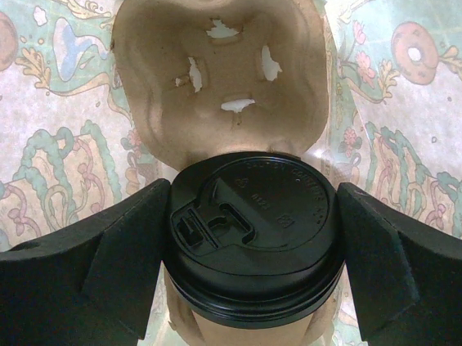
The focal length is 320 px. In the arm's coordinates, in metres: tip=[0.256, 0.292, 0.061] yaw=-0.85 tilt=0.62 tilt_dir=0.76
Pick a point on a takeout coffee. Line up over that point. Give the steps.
Takeout coffee: pixel (249, 227)
Going straight down, the gripper lands at: (253, 189)
Gap right in the image: about 0.000 m
Gap up in the image: about -0.004 m
Image right, in the arm's axes = (cos(yaw), sin(yaw)) = (cos(-0.85), sin(-0.85)) = (0.660, -0.751)
Image up, in the arm's axes = (-sin(yaw), cos(yaw)) = (0.751, 0.660)
Move = gap right * image right + gap up * image up = 0.000 * (0.660, -0.751) + (-0.004) * (0.751, 0.660) = (-0.003, -0.003) m
New position = tip + move = (0.256, 0.292) + (-0.003, -0.003) = (0.253, 0.289) m
Distance to move = sqrt((-0.003)^2 + (-0.003)^2) = 0.004 m
Lined up already (within 0.02 m)? 0.004 < 0.02, so yes
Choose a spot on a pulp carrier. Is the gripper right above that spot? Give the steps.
Pulp carrier: pixel (222, 51)
Going straight down, the gripper lands at: (253, 189)
Gap right in the image: about -0.017 m
Gap up in the image: about 0.062 m
Image right, in the arm's axes = (cos(yaw), sin(yaw)) = (cos(-0.85), sin(-0.85)) = (0.660, -0.751)
Image up, in the arm's axes = (-sin(yaw), cos(yaw)) = (0.751, 0.660)
Move = gap right * image right + gap up * image up = -0.017 * (0.660, -0.751) + 0.062 * (0.751, 0.660) = (0.035, 0.054) m
New position = tip + move = (0.256, 0.292) + (0.035, 0.054) = (0.291, 0.346) m
Distance to move = sqrt(0.035^2 + 0.054^2) = 0.064 m
Lined up (within 0.02 m)? 0.064 >= 0.02, so no
